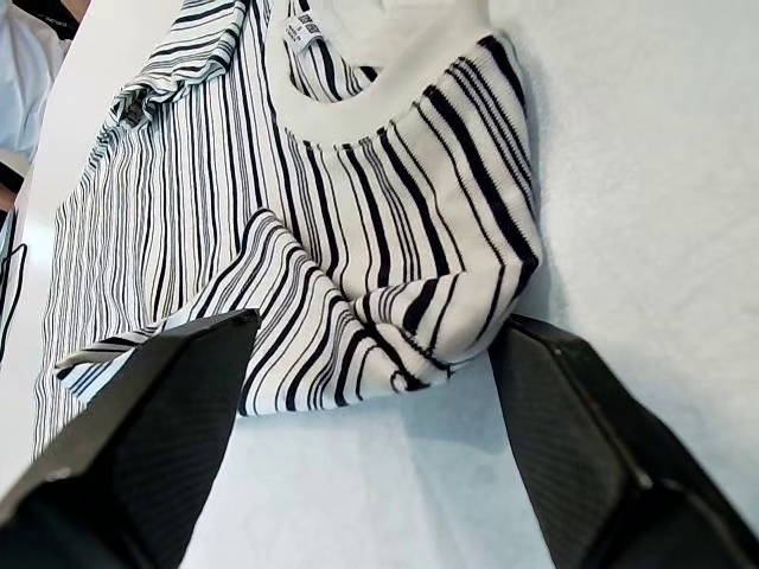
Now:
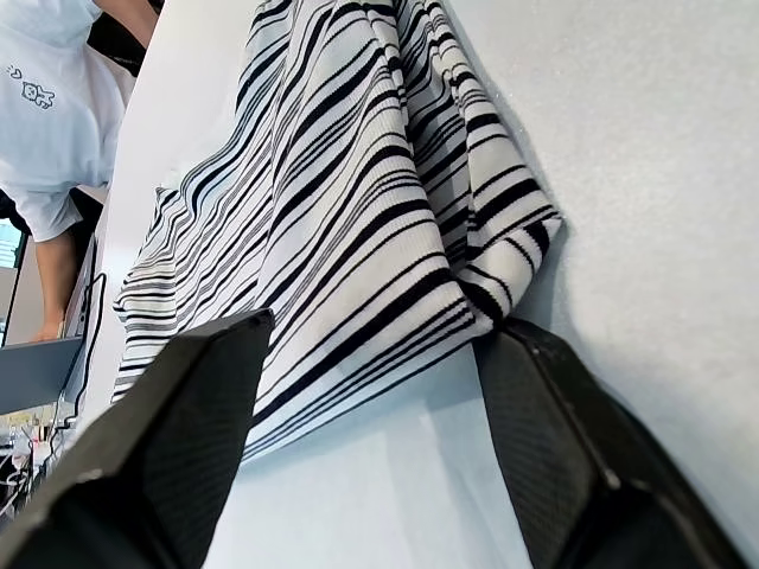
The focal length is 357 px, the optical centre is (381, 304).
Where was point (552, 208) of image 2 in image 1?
moved
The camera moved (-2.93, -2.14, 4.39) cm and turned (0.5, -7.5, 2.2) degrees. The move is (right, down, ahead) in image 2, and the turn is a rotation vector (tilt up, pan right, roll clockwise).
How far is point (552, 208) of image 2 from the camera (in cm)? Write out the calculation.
Same point in image 1: it moved, so can't triangulate
Depth ≈ 8.8 cm
